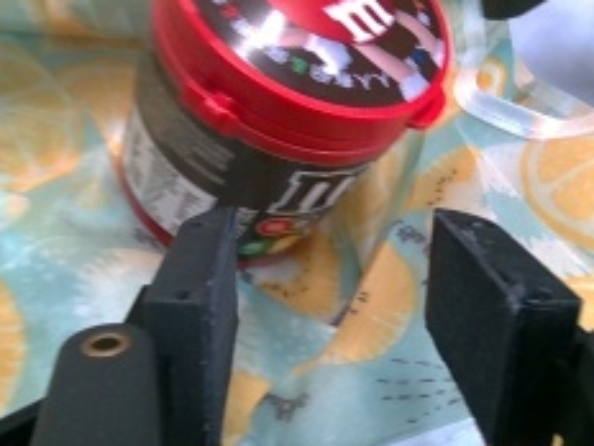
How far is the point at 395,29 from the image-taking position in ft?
0.383

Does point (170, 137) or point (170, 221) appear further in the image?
point (170, 221)

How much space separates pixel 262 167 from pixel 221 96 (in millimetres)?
19

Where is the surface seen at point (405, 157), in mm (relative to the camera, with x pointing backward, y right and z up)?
(-171, 33, 20)

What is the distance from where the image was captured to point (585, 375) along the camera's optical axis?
0.069m

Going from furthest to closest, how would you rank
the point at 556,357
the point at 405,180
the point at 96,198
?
the point at 405,180
the point at 96,198
the point at 556,357

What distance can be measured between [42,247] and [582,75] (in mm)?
272

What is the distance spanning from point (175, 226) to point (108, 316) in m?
0.030

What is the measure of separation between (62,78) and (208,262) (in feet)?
0.355

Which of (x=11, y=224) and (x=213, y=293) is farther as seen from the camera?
(x=11, y=224)

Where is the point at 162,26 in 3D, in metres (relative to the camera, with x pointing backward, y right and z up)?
(-0.109, -0.027, 0.038)

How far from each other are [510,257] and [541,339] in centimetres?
1.5

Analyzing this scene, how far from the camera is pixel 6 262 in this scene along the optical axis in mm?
127

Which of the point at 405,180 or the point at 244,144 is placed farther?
the point at 405,180

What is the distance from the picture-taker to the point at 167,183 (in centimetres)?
13.5

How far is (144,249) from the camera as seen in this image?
142 mm

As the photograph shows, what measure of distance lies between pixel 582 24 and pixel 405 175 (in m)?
0.209

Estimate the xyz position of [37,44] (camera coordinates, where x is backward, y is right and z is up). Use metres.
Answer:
(-0.161, -0.076, 0.052)

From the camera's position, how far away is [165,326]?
0.072 meters

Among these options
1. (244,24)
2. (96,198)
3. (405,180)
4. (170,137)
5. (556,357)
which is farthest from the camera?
(405,180)

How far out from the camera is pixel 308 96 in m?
0.102

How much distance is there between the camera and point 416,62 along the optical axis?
116 millimetres

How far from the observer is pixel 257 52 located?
101 mm
